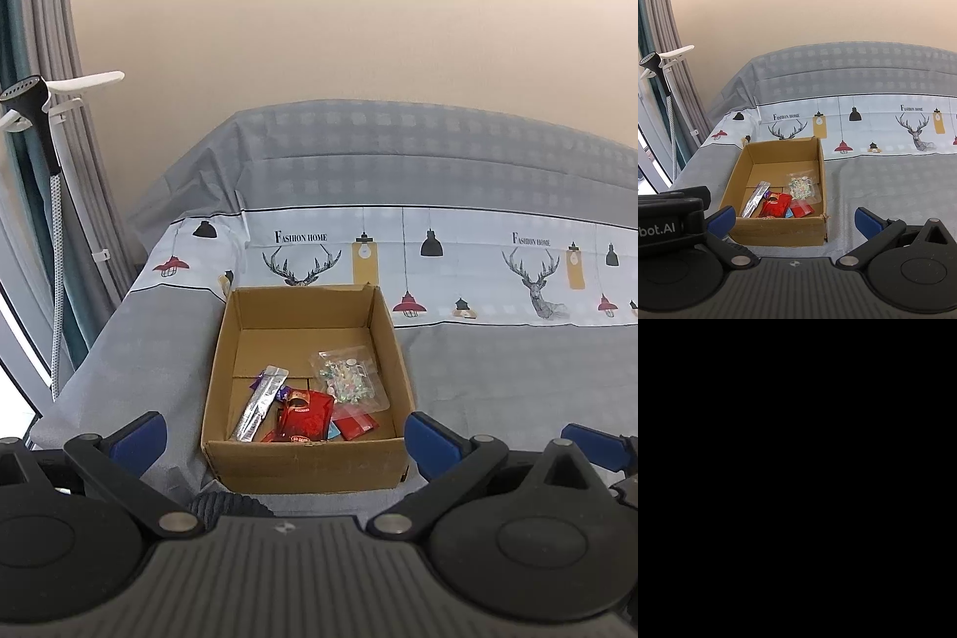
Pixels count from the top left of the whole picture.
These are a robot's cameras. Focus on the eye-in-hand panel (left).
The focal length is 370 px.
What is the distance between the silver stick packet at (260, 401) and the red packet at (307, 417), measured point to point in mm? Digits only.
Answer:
86
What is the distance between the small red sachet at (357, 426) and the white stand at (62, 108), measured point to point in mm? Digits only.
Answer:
925
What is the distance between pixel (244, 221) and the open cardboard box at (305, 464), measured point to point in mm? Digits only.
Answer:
624
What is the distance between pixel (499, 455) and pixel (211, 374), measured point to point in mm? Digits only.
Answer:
490
